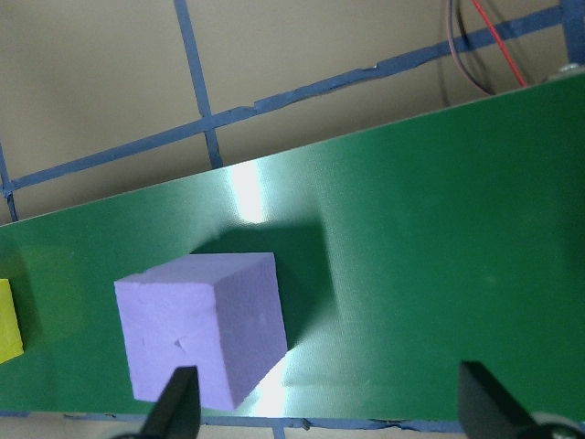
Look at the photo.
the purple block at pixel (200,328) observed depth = 7.6 inches
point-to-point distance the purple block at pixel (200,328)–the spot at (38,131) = 12.0 inches
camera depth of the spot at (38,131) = 15.3 inches
